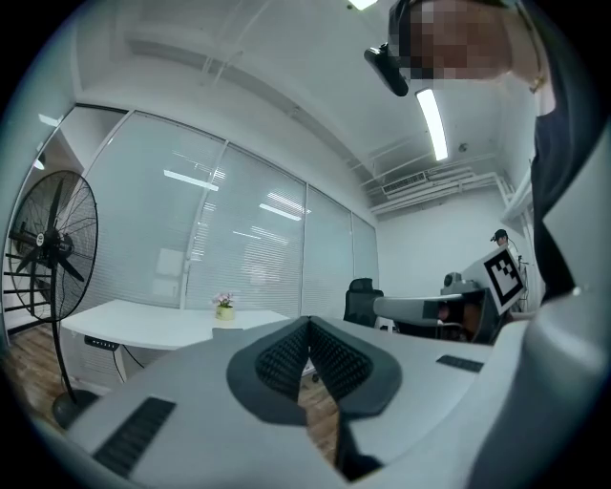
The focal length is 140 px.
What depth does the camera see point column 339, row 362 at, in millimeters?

Looks like 69 mm.

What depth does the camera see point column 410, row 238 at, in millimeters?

Looks like 2691 mm.

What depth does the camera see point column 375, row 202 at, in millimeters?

Looks like 3287 mm.

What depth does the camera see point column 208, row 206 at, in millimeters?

Looks like 1017 mm.

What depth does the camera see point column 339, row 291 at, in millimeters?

Looks like 1907 mm.

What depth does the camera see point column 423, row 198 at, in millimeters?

Looks like 2378 mm.

